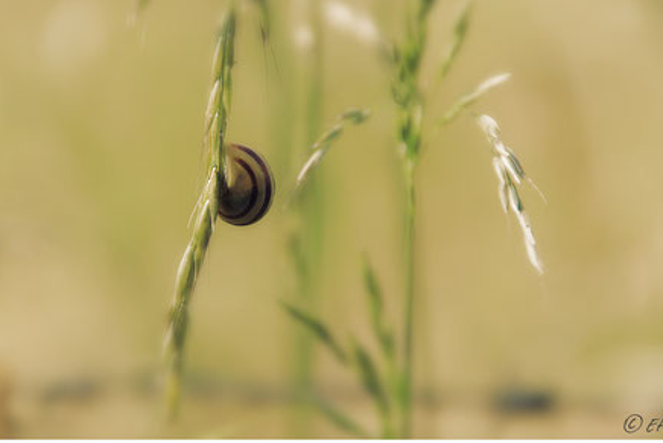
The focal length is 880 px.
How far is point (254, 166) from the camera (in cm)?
19.6
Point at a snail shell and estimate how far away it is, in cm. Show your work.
Position in the image: (245, 188)
Opposite edges: (242, 224), (247, 146)
Apparent span = √((247 - 242)² + (224 - 146)²) = 78 px
Actual span ≈ 1.7 cm
Distance from the camera = focal length · actual span / apparent span = 880 · 1.7 / 78 = 19.2 cm
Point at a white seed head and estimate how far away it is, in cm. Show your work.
Position in the image: (510, 183)
Opposite edges: (482, 84), (540, 273)
Apparent span = √((540 - 482)² + (273 - 84)²) = 198 px
Actual span ≈ 4.1 cm
Distance from the camera = focal length · actual span / apparent span = 880 · 4.1 / 198 = 18.2 cm
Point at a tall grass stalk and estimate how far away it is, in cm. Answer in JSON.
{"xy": [411, 163], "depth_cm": 19.5}
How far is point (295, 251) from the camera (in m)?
0.267
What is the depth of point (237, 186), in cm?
19.6
